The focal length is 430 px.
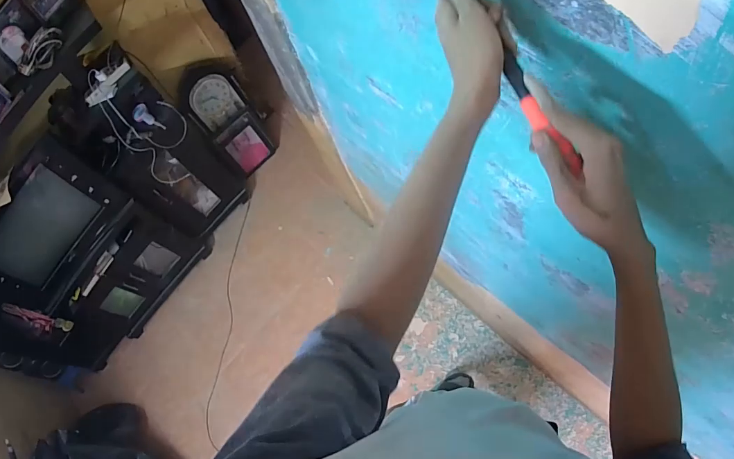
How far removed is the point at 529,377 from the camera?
195.3 centimetres

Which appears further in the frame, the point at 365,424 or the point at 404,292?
the point at 404,292

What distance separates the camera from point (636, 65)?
0.32 m

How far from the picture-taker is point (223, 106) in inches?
90.24

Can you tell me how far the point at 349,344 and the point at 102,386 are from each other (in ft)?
8.20

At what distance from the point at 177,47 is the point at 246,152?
812 millimetres

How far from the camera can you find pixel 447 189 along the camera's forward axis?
39.0 cm

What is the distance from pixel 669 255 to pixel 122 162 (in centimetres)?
200.8

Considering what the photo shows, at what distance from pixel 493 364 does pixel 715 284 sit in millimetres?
1715

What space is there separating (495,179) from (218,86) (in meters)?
1.93

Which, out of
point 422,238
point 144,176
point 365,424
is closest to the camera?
point 365,424

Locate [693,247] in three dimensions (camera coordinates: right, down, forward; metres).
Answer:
(0.416, 0.027, 0.432)

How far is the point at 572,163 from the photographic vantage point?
345 millimetres

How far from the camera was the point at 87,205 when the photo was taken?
161.2 centimetres

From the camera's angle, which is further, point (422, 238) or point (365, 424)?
point (422, 238)

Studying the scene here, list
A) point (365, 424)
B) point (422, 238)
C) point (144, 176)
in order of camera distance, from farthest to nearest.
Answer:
point (144, 176) → point (422, 238) → point (365, 424)

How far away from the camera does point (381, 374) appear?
35.7 cm

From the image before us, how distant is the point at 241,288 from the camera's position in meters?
2.40

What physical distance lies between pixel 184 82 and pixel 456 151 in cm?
202.9

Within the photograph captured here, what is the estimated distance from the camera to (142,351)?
2.25 meters

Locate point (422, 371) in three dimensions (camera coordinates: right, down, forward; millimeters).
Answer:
(259, 709, 2031)

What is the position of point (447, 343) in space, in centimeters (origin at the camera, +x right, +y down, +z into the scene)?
(39.6, 57.8, 208.6)

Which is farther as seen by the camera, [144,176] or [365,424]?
[144,176]
